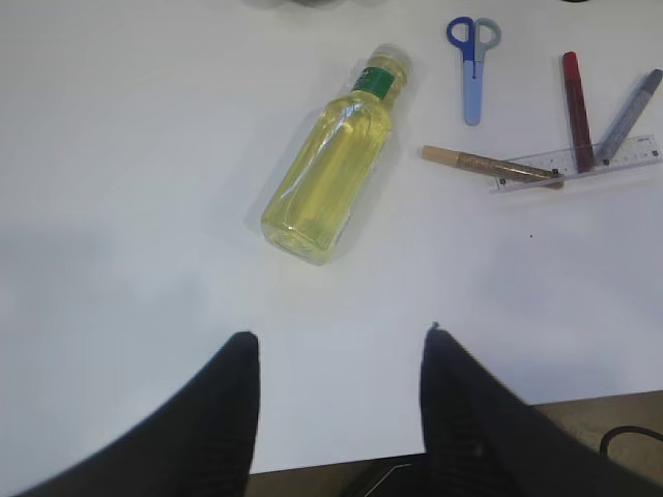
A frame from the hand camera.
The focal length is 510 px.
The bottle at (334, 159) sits 29.8 centimetres from the gripper's fingertips.
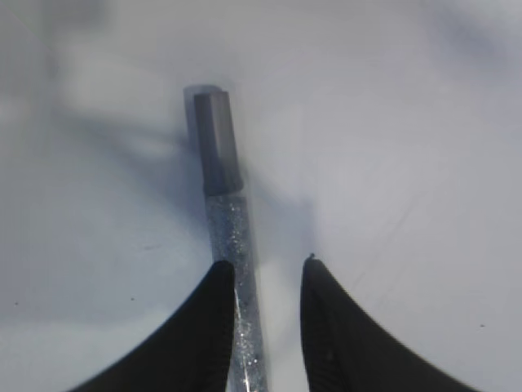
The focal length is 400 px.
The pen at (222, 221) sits 2.9 centimetres from the gripper's fingertips.
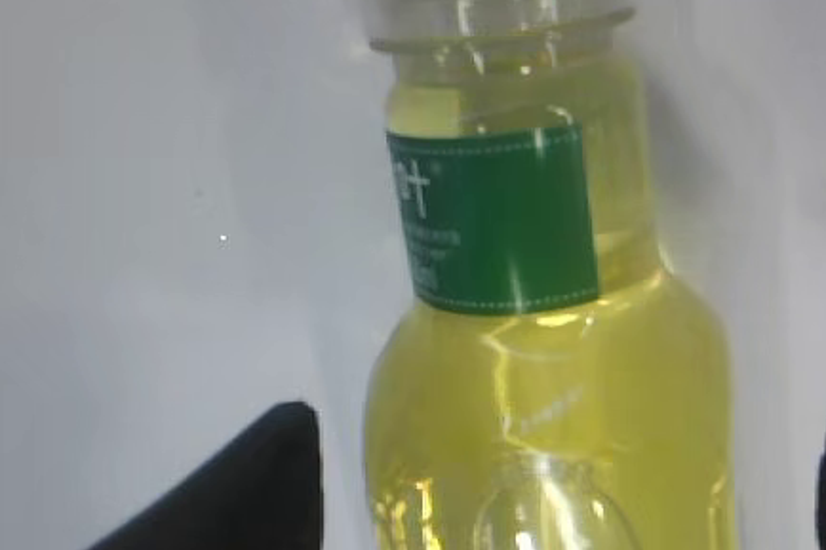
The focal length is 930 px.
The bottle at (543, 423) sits 1.4 centimetres from the gripper's fingertips.
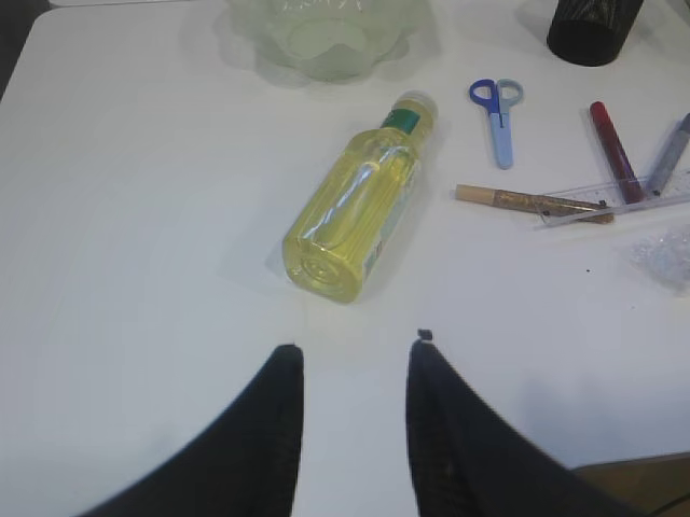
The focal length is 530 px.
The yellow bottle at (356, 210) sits 26.4 centimetres from the gripper's fingertips.
